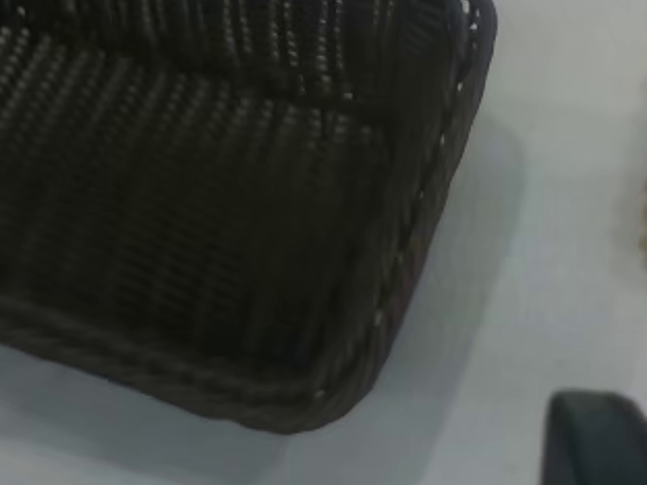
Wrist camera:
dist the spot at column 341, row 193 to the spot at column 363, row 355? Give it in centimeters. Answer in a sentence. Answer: The segment joining the spot at column 341, row 193 and the spot at column 363, row 355 has a length of 14.5 cm.
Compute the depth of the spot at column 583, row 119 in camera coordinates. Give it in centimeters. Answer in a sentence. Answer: The spot at column 583, row 119 is at a depth of 56.3 cm.
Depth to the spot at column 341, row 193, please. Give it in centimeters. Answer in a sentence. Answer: Seen from the camera, the spot at column 341, row 193 lies at a depth of 55.6 cm.
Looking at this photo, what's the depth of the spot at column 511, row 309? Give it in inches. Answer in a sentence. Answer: From the lens, the spot at column 511, row 309 is about 20.5 in away.
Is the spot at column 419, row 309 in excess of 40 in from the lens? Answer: No.
